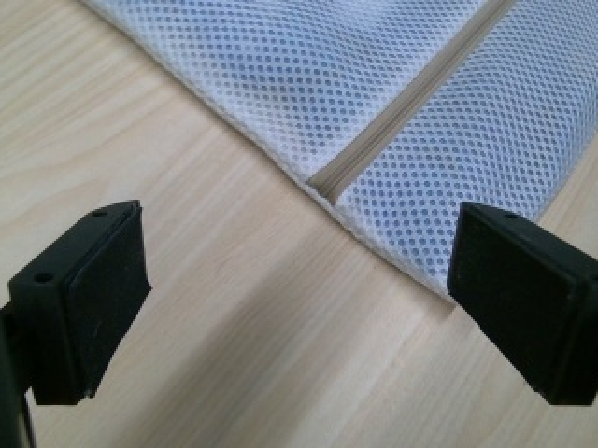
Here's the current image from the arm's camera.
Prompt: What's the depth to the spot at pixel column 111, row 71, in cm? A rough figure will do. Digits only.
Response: 18

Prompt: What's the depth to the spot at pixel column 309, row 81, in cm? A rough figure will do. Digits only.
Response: 18

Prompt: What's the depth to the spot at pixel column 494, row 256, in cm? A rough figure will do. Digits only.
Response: 9

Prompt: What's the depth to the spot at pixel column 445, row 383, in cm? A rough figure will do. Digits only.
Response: 16

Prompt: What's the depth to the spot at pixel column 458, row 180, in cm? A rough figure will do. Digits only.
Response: 18

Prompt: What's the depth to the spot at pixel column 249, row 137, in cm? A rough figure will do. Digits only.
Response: 18

